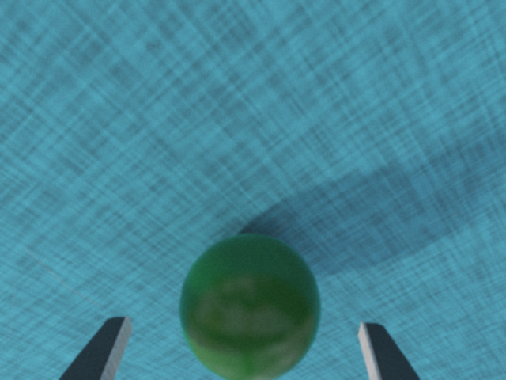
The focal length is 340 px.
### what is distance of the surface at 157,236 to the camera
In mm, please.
135 mm

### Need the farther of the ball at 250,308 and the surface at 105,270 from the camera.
the surface at 105,270

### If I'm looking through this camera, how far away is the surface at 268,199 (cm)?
12.8 cm

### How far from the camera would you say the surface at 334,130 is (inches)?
4.5 in

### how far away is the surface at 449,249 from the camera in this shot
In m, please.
0.149 m

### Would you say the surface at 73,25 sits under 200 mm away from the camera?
yes

